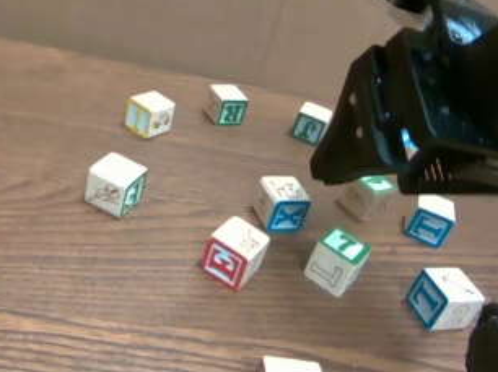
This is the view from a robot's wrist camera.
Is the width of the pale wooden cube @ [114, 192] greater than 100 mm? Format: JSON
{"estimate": false}
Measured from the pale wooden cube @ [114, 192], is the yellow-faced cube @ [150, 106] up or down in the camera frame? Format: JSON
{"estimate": "up"}
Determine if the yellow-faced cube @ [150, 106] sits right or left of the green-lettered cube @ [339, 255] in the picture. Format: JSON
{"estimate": "left"}
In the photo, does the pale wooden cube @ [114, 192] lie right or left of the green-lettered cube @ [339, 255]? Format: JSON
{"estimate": "left"}
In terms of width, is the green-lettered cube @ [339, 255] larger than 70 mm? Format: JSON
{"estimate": false}
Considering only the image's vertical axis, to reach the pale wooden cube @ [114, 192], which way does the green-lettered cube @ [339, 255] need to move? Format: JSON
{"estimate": "up"}
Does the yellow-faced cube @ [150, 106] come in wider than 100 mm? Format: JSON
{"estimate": false}
